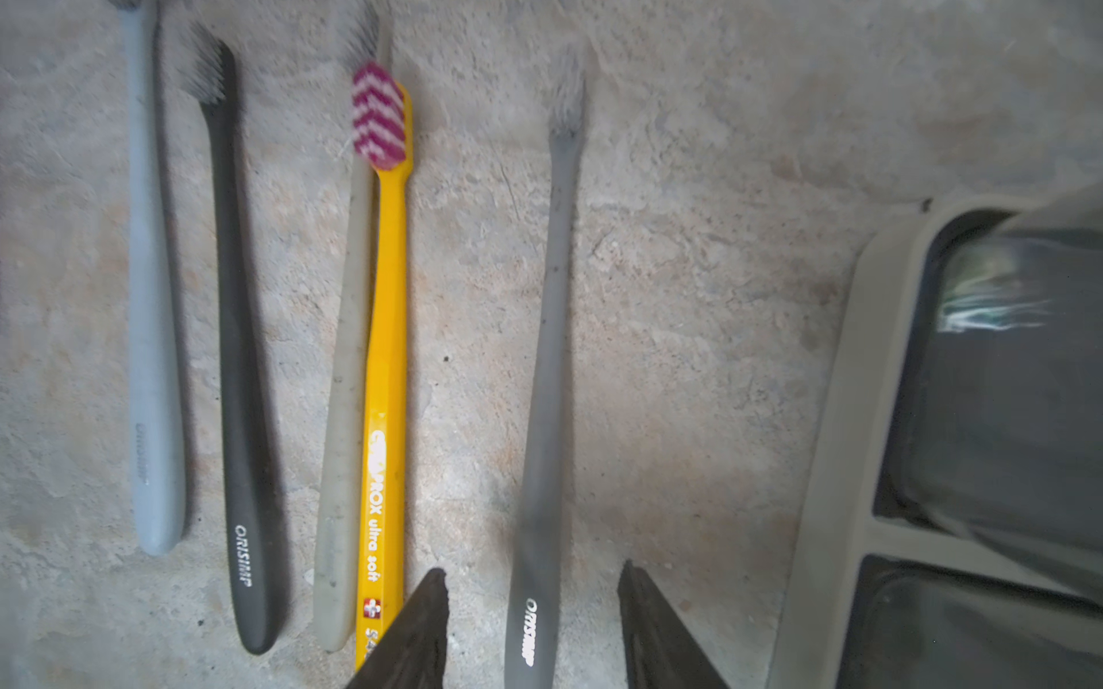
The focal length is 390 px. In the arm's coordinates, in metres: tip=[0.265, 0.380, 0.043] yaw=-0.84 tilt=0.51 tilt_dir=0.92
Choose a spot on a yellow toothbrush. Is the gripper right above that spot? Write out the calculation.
Yellow toothbrush: at (381, 99)
Where the gripper would land: (543, 550)
Gap right in the image ≈ -0.046 m
Gap up in the image ≈ 0.119 m
Image right, in the arm's axes = (cos(yaw), sin(yaw)) = (cos(-0.84), sin(-0.84)) = (0.667, -0.745)
Image up, in the arm's axes = (-sin(yaw), cos(yaw)) = (0.745, 0.667)
Move = gap right × image right + gap up × image up = -0.046 × (0.667, -0.745) + 0.119 × (0.745, 0.667) = (0.058, 0.114) m
Target = tip + move = (0.265, 0.380) + (0.058, 0.114) = (0.323, 0.494) m
Distance to move = √(0.058² + 0.114²) = 0.128 m
Lined up (within 0.02 m)? 0.128 ≥ 0.02, so no
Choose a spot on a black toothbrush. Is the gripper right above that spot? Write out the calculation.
Black toothbrush: at (212, 82)
Where the gripper would land: (543, 550)
Gap right in the image ≈ -0.106 m
Gap up in the image ≈ 0.134 m
Image right, in the arm's axes = (cos(yaw), sin(yaw)) = (cos(-0.84), sin(-0.84)) = (0.667, -0.745)
Image up, in the arm's axes = (-sin(yaw), cos(yaw)) = (0.745, 0.667)
Move = gap right × image right + gap up × image up = -0.106 × (0.667, -0.745) + 0.134 × (0.745, 0.667) = (0.029, 0.168) m
Target = tip + move = (0.265, 0.380) + (0.029, 0.168) = (0.294, 0.548) m
Distance to move = √(0.029² + 0.168²) = 0.170 m
Lined up (within 0.02 m)? 0.170 ≥ 0.02, so no
